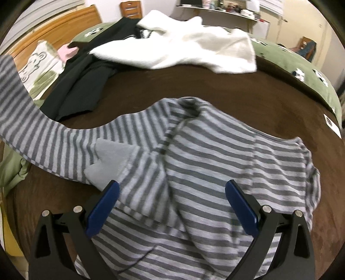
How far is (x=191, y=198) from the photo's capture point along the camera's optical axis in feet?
0.59

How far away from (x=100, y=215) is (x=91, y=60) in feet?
1.66

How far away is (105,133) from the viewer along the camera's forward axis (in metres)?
0.26

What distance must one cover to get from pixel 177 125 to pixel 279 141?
21.2 centimetres

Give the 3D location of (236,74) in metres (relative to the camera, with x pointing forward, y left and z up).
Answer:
(0.392, -0.235, 0.247)

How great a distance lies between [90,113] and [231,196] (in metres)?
0.37

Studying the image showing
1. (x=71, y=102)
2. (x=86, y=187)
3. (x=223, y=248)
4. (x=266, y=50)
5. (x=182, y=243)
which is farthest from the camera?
(x=266, y=50)

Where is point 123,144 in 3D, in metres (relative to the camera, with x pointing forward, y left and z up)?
(0.213, 0.082, -0.003)

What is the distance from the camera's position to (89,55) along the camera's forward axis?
34.1 cm

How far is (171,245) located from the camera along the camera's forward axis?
0.15 meters

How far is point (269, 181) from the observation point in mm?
162

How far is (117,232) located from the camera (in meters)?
0.15

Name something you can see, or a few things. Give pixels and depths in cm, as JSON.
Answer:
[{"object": "striped sweater", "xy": [194, 161], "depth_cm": 20.7}]

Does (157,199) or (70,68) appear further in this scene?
(70,68)

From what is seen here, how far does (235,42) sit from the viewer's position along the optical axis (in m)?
0.35

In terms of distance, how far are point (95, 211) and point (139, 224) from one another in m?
0.12

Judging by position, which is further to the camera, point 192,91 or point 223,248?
point 192,91

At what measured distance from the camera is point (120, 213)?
170 mm
